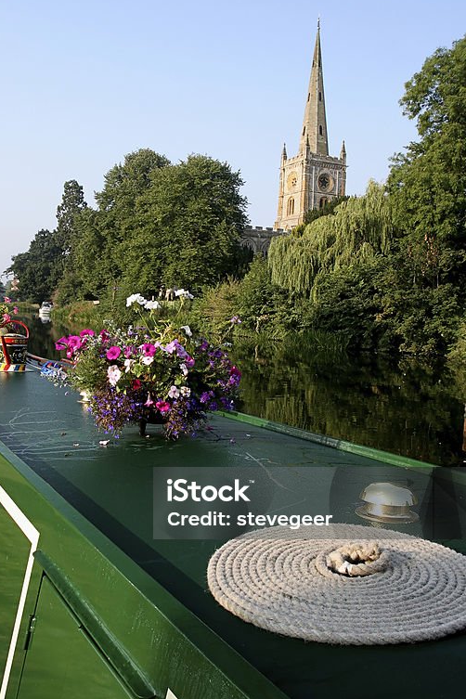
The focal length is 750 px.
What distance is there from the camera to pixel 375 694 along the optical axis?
1.67m

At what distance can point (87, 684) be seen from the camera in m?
1.95

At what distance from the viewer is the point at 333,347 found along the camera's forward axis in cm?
2673

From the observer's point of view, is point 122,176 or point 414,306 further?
point 122,176

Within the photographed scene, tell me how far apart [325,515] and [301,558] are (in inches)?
32.6

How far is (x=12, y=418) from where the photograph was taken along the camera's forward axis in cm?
535

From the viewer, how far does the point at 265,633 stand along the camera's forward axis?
1.95 metres

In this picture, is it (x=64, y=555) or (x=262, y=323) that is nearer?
(x=64, y=555)

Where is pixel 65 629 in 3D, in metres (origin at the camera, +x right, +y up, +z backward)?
(-0.49, -0.81, -2.17)

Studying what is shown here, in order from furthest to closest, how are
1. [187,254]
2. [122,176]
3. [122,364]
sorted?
[122,176] > [187,254] > [122,364]

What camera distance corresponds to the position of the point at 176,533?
2.83 m

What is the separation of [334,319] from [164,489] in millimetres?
24478

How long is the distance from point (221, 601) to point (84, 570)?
0.41 meters

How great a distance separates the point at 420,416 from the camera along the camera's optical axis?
14865mm

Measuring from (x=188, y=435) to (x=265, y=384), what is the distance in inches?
572

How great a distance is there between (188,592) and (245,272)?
3531 centimetres

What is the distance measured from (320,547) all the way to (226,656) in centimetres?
79

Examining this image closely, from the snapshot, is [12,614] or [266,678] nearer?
[266,678]

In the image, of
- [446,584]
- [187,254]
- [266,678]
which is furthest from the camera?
[187,254]

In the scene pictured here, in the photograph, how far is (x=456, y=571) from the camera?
2.17m

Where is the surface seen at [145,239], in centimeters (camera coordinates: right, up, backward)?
(-452, 564, -3848)

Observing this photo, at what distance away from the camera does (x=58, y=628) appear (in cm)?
222

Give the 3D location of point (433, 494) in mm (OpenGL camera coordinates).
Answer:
(875, -634, -3305)
